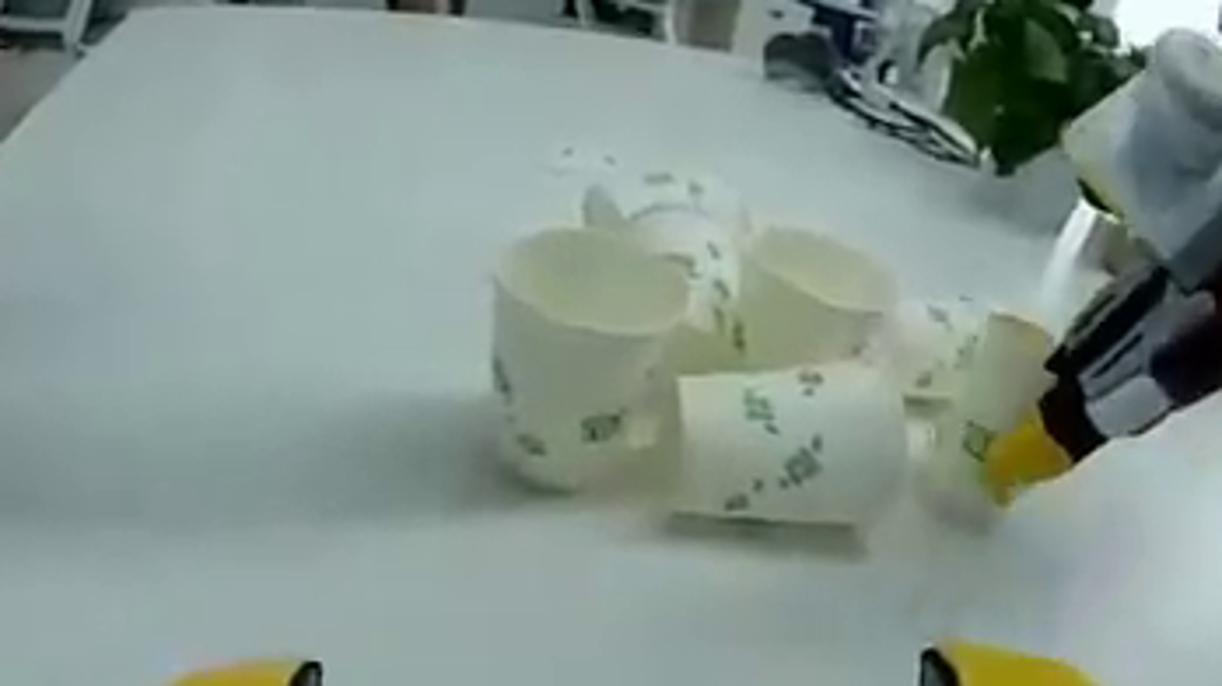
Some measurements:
**To keep the plant from colliding with the paper cup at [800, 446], which sideways direction in the image should it not be moved, right or left?**
Left

**If the image were mirrored left-to-right, which side would the paper cup be on relative to the plant, left or right?**
Right

**Zoomed in at the top of this image and scrolling down, which of the paper cup or the plant comes into view first?**
The plant

